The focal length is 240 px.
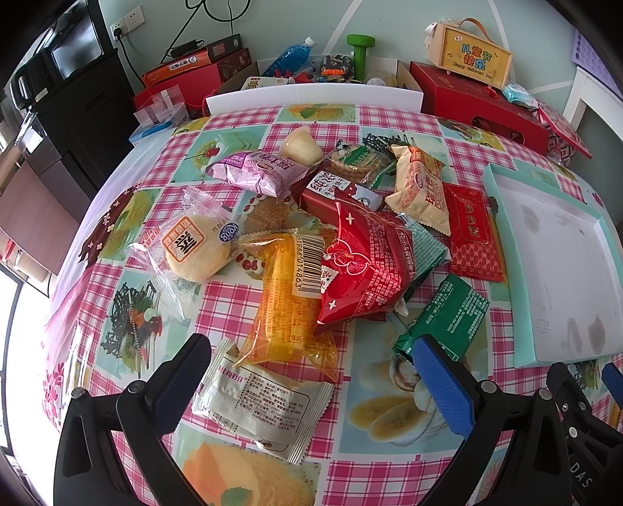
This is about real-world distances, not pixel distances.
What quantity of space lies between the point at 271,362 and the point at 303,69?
2.084 ft

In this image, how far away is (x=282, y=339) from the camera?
0.419ft

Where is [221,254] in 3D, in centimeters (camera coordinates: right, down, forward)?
(-7.1, -1.1, 18.2)

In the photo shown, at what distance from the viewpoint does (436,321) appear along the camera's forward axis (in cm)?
14.0

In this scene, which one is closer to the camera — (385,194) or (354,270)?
(354,270)

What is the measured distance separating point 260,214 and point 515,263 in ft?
0.815

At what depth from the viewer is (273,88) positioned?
328 millimetres

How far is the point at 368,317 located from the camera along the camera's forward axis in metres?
0.170

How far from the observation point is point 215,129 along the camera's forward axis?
31.1 cm

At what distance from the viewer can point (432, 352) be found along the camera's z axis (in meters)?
0.086

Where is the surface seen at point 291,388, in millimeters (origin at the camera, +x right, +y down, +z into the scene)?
(-12, 74, 134)

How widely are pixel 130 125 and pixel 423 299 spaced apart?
747 mm

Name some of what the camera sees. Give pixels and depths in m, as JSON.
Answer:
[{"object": "white packet", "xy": [264, 404], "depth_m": 0.126}]

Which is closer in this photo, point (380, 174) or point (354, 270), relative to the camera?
point (354, 270)

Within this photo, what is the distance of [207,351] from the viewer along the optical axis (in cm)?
9.6

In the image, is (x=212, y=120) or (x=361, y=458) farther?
(x=212, y=120)

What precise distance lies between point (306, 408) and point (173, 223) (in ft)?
0.538

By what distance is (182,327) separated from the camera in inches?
6.94
